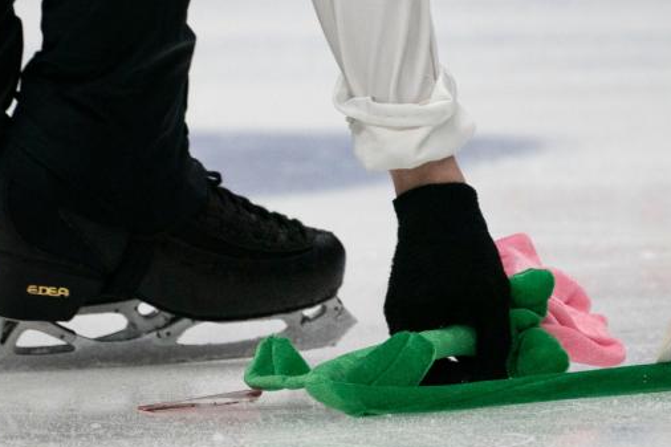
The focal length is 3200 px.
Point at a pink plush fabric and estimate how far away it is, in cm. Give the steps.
Position in the image: (565, 308)
Edges: (507, 236), (611, 364)
Apparent size = sqrt((611 - 507)^2 + (364 - 236)^2) = 165 px
Physical size ≈ 12.6 cm
Distance from the camera = focal length * physical size / apparent size = 3200 * 12.6 / 165 = 244.4 cm
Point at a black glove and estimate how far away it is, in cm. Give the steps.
Position in the image: (448, 279)
Edges: (425, 186), (475, 380)
Apparent size = sqrt((475 - 425)^2 + (380 - 186)^2) = 200 px
Physical size ≈ 14.7 cm
Distance from the camera = focal length * physical size / apparent size = 3200 * 14.7 / 200 = 235.2 cm
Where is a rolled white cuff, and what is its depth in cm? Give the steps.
Position in the image: (406, 126)
Edges: (350, 127), (474, 125)
Apparent size = sqrt((474 - 350)^2 + (127 - 125)^2) = 124 px
Physical size ≈ 9.1 cm
Distance from the camera = focal length * physical size / apparent size = 3200 * 9.1 / 124 = 234.8 cm
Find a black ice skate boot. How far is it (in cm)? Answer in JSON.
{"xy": [146, 276], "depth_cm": 252.9}
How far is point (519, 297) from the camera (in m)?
2.39
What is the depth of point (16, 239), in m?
2.47
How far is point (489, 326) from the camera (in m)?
2.35
